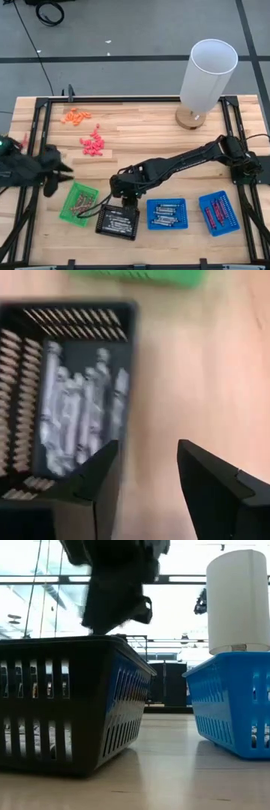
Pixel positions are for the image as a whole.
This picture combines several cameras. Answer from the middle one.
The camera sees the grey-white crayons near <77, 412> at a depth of 0.210 m.
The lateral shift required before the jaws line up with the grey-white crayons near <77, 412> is 0.054 m left.
